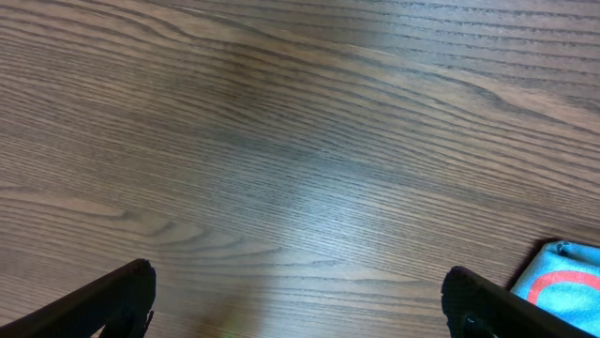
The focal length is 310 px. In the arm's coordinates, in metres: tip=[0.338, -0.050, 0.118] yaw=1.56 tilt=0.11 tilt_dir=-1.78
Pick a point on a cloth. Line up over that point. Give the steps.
Cloth: at (557, 284)
Where the gripper would land: (319, 141)
Offset right in the picture ≈ 0.188 m
Offset up in the picture ≈ -0.105 m
Picture right, in the arm's axes = (cos(yaw), sin(yaw)) = (cos(1.56), sin(1.56)) = (0.011, 1.000)
Picture up, in the arm's axes = (-sin(yaw), cos(yaw)) = (-1.000, 0.011)
Move = offset right · picture right + offset up · picture up = 0.188 · (0.011, 1.000) + (-0.105) · (-1.000, 0.011) = (0.107, 0.187) m
Goal = tip + move = (0.338, -0.050) + (0.107, 0.187) = (0.445, 0.137) m
Length of the move = √(0.107² + 0.187²) = 0.215 m
Lined up before moving (within 0.02 m)? 0.215 ≥ 0.02, so no
